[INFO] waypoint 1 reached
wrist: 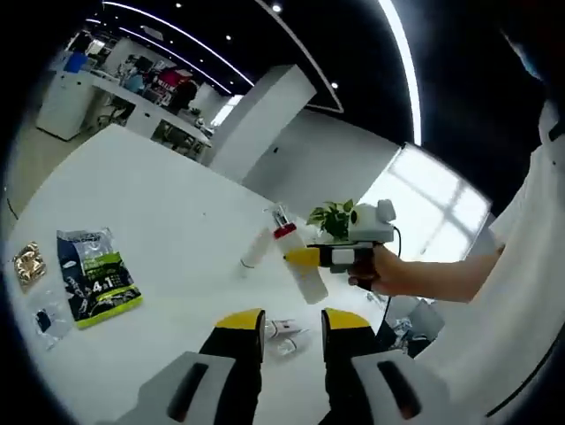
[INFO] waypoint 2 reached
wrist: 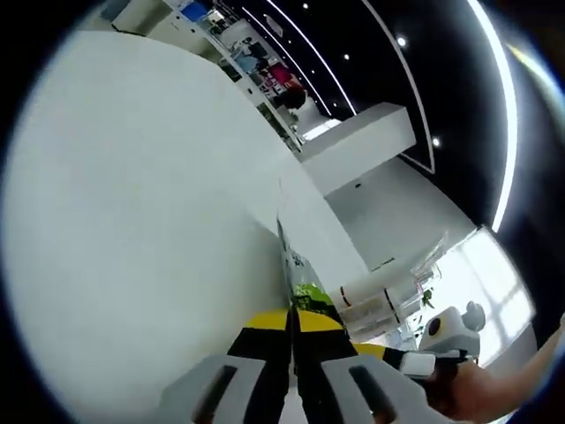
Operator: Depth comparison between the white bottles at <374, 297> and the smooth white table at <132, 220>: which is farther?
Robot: white bottles
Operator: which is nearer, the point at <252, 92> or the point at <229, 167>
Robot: point at <229, 167>
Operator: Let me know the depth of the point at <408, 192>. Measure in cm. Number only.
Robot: 274.7
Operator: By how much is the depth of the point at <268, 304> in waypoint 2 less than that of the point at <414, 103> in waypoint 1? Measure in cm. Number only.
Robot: 124.1
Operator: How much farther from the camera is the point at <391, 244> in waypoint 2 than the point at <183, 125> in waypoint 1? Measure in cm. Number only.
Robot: 43.0
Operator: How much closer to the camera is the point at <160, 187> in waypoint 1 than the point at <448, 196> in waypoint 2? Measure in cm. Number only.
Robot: 176.7
